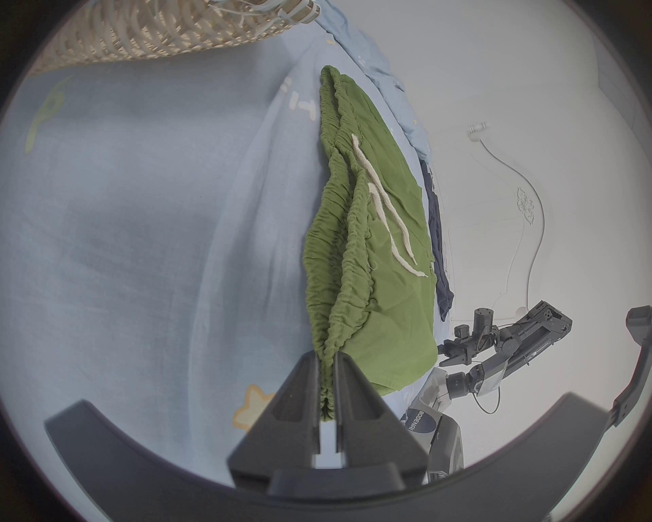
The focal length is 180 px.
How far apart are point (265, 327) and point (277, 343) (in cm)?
1.3

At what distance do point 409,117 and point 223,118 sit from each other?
2.692 feet

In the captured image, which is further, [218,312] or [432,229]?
[432,229]

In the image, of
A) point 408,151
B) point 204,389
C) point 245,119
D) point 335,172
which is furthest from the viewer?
point 408,151

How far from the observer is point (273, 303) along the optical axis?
0.321 feet

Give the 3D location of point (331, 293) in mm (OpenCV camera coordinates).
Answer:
(4, 21, 112)

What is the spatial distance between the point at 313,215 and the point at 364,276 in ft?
0.187

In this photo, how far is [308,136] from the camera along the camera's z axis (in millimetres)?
135

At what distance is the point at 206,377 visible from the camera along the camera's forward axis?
0.063 metres

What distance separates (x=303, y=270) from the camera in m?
0.115

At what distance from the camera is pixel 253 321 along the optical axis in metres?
0.087

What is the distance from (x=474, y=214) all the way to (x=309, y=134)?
1141 millimetres

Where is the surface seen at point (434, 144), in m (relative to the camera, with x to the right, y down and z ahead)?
(0.829, -0.891, 1.063)

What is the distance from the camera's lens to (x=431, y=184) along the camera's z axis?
2.571 ft

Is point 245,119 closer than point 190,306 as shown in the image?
No

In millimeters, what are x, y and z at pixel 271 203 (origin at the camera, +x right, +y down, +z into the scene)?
(-34, -36, 104)

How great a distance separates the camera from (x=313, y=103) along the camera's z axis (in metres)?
0.146

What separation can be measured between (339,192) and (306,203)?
27mm

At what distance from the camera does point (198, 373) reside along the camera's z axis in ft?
0.199

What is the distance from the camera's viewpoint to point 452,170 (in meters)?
0.954

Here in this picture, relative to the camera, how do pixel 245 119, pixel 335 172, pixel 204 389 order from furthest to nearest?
pixel 335 172 > pixel 245 119 > pixel 204 389

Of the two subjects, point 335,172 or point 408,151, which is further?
point 408,151
